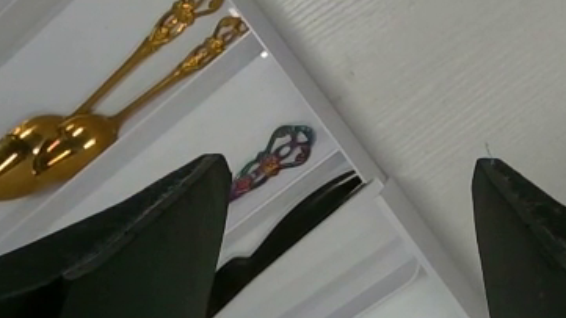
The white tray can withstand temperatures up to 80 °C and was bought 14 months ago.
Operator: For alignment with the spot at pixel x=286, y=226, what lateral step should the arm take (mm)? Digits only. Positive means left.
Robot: 45
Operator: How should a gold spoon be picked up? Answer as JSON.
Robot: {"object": "gold spoon", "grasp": "pinch across the narrow handle", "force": "gentle", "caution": "avoid scratching the shiny finish or dragging the spoon beside it"}
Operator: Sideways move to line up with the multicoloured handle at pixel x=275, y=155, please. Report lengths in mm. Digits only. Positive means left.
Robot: 52
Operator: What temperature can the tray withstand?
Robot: The tray can withstand up to 80 °C.
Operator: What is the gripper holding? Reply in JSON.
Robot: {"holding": null}
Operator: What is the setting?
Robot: A white compartment tray holding utensils sits on a pale, wood-grained surface.
